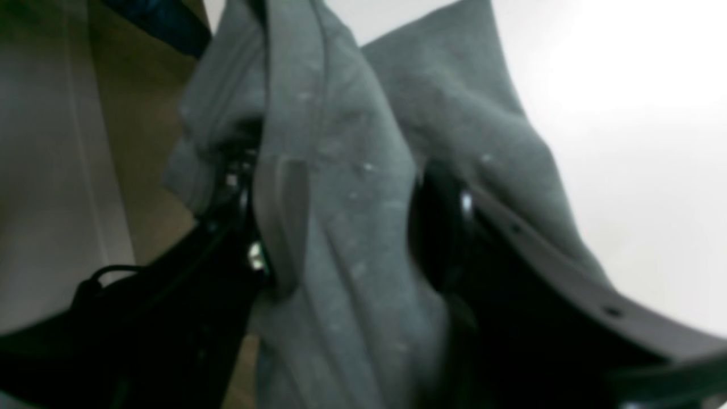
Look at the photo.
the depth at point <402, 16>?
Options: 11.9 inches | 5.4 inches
5.4 inches
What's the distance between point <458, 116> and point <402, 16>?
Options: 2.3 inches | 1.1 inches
2.3 inches
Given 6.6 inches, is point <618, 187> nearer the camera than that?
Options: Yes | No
Yes
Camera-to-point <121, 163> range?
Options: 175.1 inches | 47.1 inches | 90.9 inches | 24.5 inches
47.1 inches
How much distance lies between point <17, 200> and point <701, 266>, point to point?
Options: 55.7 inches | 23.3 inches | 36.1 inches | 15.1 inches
55.7 inches
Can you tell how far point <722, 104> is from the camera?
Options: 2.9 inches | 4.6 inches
4.6 inches
